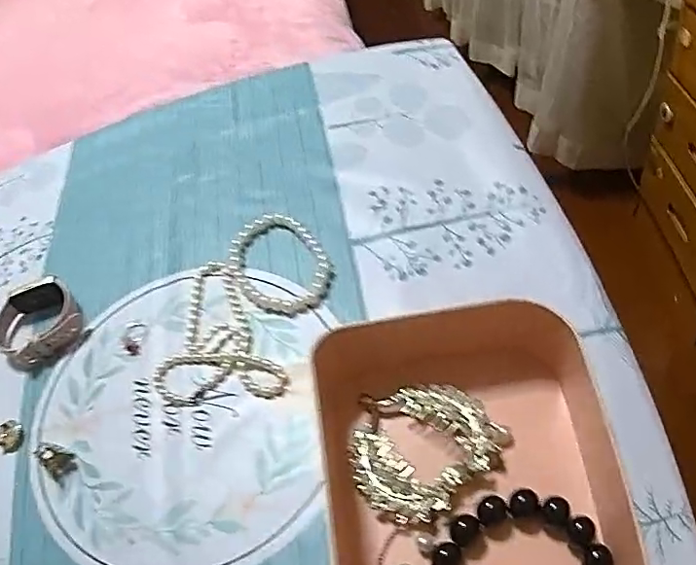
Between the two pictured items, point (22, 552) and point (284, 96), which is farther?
point (284, 96)

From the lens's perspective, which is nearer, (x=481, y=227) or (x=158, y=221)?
(x=481, y=227)

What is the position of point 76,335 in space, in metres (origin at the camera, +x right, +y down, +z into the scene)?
(-0.182, 0.028, 0.375)

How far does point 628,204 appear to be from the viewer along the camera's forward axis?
4.165 ft

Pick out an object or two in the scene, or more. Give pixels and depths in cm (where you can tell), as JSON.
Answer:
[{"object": "gold link bracelet", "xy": [421, 452]}, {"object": "pink tray", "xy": [470, 321], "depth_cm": 29.3}]

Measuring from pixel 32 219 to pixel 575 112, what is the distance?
1.05 m

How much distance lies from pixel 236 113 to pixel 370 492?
0.36 meters

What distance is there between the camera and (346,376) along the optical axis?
30.4 cm

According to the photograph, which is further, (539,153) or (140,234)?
(539,153)

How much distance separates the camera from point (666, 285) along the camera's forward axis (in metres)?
1.13

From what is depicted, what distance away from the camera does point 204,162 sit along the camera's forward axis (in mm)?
465

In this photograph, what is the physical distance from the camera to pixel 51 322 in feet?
1.28

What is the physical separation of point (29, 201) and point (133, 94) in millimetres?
381

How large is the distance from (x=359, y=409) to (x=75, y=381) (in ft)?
0.61

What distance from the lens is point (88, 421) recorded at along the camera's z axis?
0.33 metres

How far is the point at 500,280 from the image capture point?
35.3cm

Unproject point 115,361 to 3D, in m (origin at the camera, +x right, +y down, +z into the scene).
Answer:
(-0.147, 0.045, 0.357)

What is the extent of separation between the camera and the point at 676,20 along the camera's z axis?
34.29 inches
